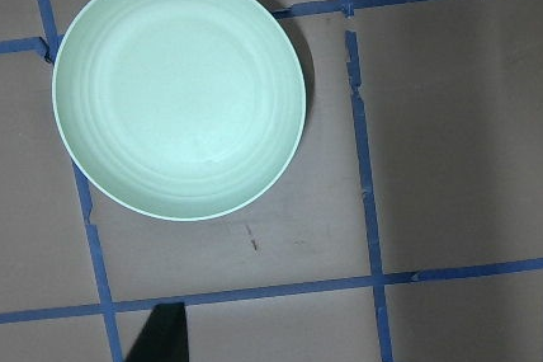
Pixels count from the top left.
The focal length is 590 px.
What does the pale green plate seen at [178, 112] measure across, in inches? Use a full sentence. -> The physical width of the pale green plate seen at [178, 112] comes out to 7.9 inches.
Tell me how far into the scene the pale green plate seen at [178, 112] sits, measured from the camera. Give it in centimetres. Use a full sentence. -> The camera sees the pale green plate seen at [178, 112] at a depth of 48.5 centimetres.
